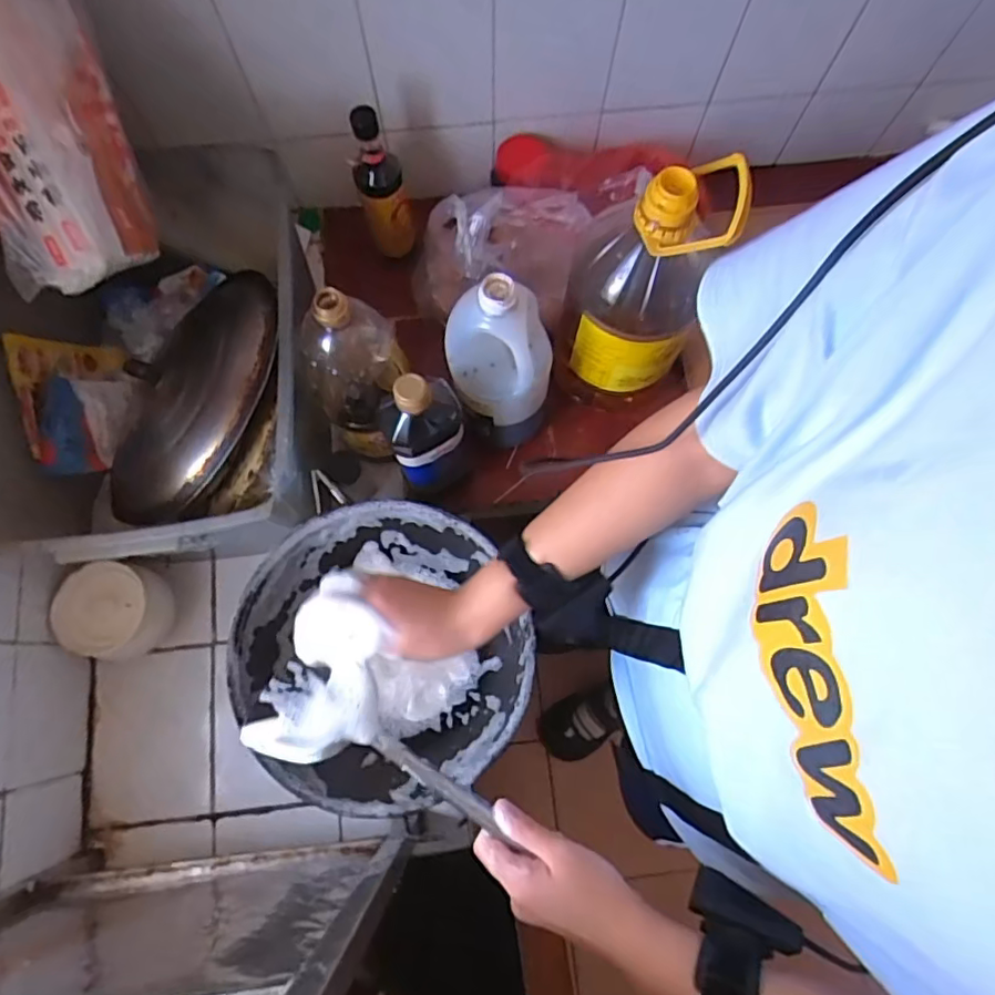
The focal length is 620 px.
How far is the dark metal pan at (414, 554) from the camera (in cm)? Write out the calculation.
Opposite edges: (381, 500), (381, 819)
Actual span ≈ 36.5 cm
Span in the image = 819 - 500 = 319 px
Distance from the camera = focal length * actual span / span in the image = 620 * 36.5 / 319 = 70.9 cm
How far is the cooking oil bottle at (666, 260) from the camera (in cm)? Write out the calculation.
Opposite edges: (734, 153), (611, 396)
Actual span ≈ 29.8 cm
Span in the image = sqrt((734 - 611)^2 + (396 - 153)^2) = 272 px
Distance from the camera = focal length * actual span / span in the image = 620 * 29.8 / 272 = 67.9 cm
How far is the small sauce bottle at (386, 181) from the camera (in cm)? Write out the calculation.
Opposite edges: (355, 107), (403, 258)
Actual span ≈ 20.0 cm
Span in the image = sqrt((403 - 355)^2 + (258 - 107)^2) = 158 px
Distance from the camera = focal length * actual span / span in the image = 620 * 20.0 / 158 = 78.5 cm
